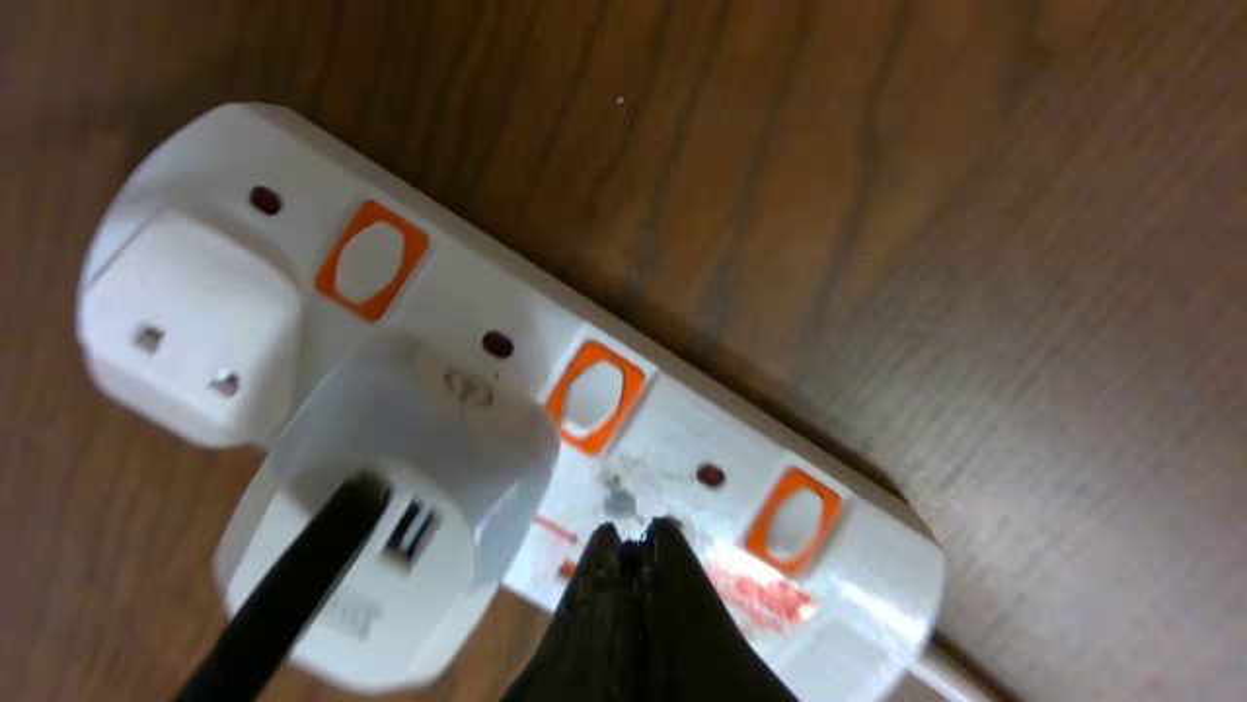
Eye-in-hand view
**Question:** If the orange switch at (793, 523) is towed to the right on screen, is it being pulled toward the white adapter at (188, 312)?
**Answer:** No.

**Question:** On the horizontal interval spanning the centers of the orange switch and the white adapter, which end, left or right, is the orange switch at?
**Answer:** Right.

